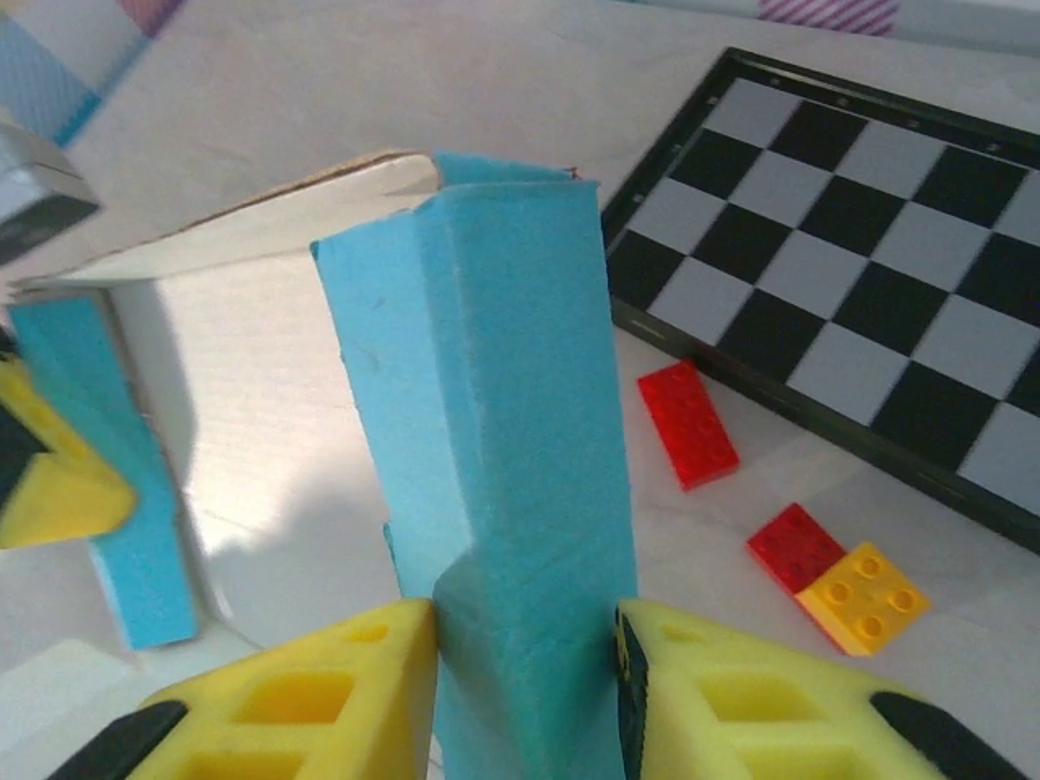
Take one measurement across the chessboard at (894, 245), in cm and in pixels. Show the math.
Real size ≈ 18.6 cm
Endpoints: (799, 422), (964, 116)
Apparent size = √((964 − 799)² + (422 − 116)²) = 348 px
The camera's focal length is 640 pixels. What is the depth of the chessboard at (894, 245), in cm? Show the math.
Distance from the camera = focal length × real size / apparent size = 640 × 18.6 / 348 = 34.2 cm
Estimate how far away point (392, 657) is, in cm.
7.3
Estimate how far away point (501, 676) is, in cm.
8.2
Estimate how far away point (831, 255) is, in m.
0.33
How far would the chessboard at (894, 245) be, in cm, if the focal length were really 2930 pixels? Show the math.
Distance from the camera = focal length × real size / apparent size = 2930 × 18.6 / 348 = 156.6 cm
